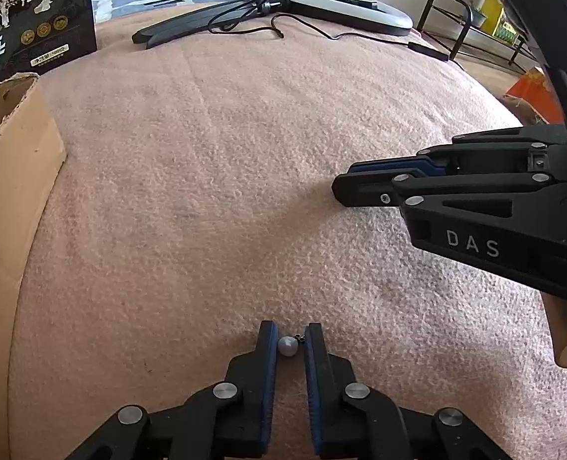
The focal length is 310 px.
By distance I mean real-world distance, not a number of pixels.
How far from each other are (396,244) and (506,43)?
2348mm

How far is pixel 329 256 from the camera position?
146 mm

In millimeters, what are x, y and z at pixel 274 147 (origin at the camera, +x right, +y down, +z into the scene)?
(-6, -51, 184)

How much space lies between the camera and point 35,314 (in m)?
0.10

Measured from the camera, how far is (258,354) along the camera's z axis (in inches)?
3.72

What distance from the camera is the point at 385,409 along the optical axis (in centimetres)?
6.6

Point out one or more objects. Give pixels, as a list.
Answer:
- black metal-framed rack [461, 29]

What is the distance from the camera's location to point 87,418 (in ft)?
0.28

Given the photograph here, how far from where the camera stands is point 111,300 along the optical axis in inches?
4.61

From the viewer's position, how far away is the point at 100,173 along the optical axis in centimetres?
15.5

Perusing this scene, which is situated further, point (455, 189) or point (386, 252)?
point (386, 252)

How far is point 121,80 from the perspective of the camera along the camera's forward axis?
0.711 ft

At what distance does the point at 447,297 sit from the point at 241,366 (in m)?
0.12

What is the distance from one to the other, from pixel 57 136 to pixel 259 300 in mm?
158

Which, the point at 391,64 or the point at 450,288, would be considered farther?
the point at 391,64

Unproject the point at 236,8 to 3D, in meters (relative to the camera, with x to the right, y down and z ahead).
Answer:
(-0.058, -0.273, 0.302)

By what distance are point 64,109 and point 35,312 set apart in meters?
0.17

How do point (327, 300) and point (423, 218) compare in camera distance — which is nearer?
point (423, 218)
